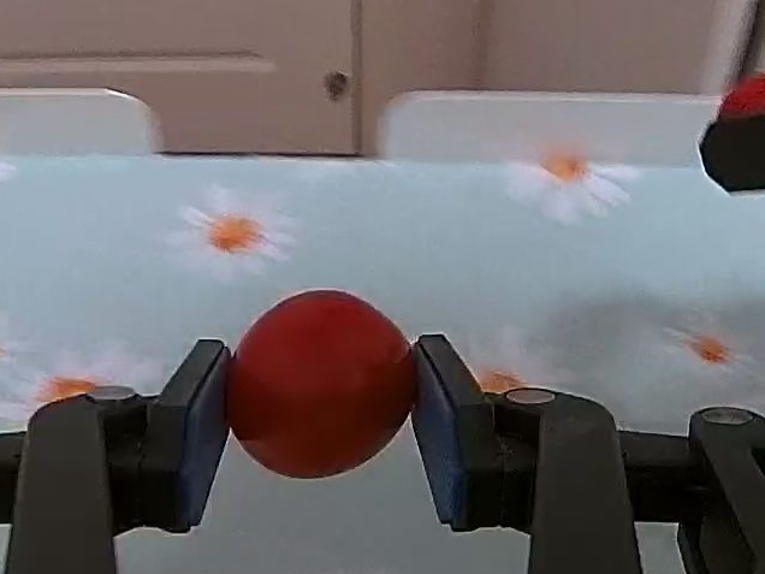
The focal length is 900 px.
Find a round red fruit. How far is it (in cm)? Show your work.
Position in the image: (319, 374)
Endpoints: (267, 466), (370, 306)
Size in pixels = sqrt((370 - 267)**2 + (466 - 306)**2) = 190 px
Actual size ~ 3.0 cm
Depth = focal length * actual size / size in pixels = 900 * 3.0 / 190 = 14.2 cm
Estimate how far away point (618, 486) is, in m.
0.08
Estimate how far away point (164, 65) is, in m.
1.46
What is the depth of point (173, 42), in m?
1.43
